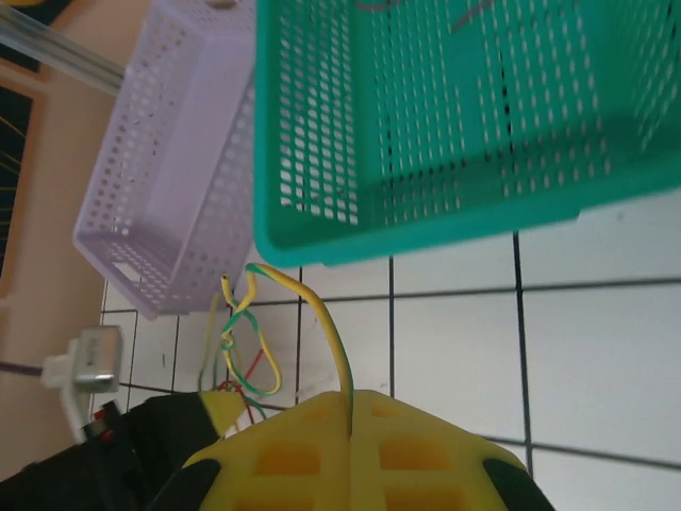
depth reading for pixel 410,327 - 33.0 cm
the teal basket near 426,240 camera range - 21.9 cm
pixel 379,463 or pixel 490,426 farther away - pixel 490,426
